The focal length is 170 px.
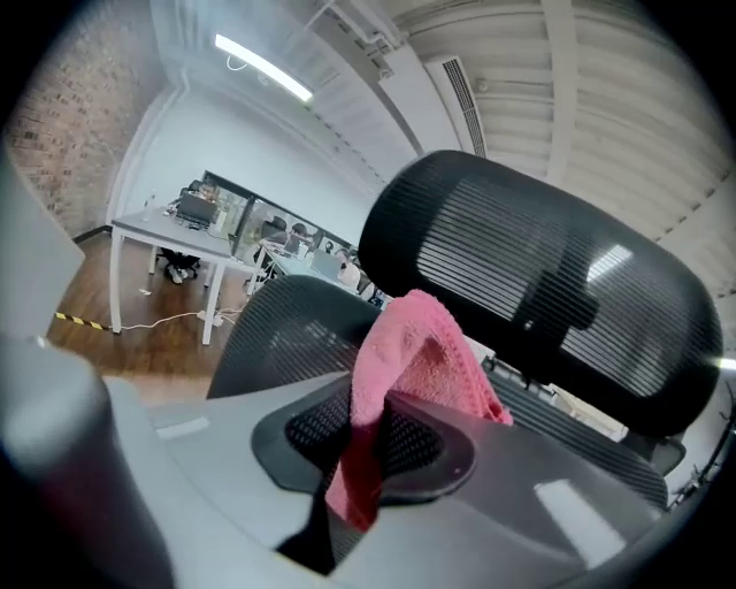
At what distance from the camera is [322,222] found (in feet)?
10.88

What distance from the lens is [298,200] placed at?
282.4 cm

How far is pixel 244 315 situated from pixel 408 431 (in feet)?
0.57

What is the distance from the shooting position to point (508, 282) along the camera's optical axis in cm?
9.5

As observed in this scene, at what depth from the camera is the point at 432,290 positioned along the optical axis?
11.6 cm

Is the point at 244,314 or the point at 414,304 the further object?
the point at 244,314

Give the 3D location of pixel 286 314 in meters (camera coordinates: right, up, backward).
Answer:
(-0.073, -0.022, -0.144)

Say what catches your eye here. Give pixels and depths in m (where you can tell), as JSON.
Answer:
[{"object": "pink cloth", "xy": [416, 366], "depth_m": 0.091}, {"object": "black headrest", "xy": [541, 282]}]

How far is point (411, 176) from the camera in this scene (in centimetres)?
10.9

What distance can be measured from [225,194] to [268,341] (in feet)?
10.89

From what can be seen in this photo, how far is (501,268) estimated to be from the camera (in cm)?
9.6

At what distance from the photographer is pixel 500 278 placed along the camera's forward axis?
97 millimetres

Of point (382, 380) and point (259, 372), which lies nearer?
point (382, 380)

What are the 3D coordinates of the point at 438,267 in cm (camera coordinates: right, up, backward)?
(4.7, 1.5, -11.2)

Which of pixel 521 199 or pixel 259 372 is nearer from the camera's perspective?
pixel 521 199

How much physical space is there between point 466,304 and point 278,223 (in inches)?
114.04

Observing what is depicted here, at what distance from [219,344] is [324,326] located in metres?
1.55

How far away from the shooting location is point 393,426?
78mm
